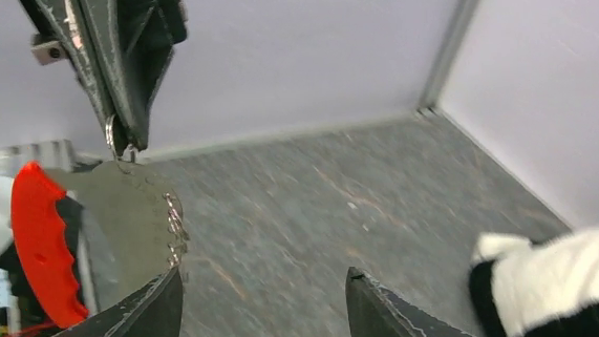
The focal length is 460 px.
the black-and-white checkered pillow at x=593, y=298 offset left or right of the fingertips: right: 308 mm
